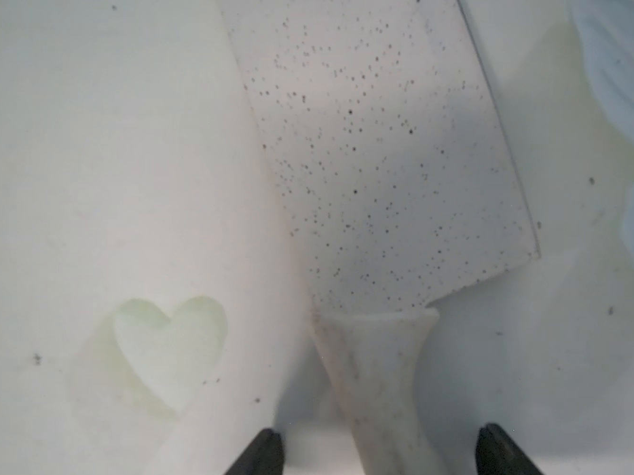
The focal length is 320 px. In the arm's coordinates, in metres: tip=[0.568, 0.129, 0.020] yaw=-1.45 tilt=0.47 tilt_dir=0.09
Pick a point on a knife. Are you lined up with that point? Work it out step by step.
Knife: pixel (378, 148)
Where the gripper would land: (367, 432)
Error right in the picture ≈ 0.003 m
Error up in the picture ≈ 0.080 m
Picture right, in the arm's axes = (cos(yaw), sin(yaw)) = (cos(-1.45), sin(-1.45)) = (0.121, -0.993)
Picture up, in the arm's axes = (-sin(yaw), cos(yaw)) = (0.993, 0.121)
Move = error right * picture right + error up * picture up = 0.003 * (0.121, -0.993) + 0.080 * (0.993, 0.121) = (0.080, 0.007) m
Target = tip + move = (0.568, 0.129) + (0.080, 0.007) = (0.648, 0.136) m
Distance to move = sqrt(0.080^2 + 0.007^2) = 0.080 m
Lined up (within 0.02 m)? 0.080 >= 0.02, so no
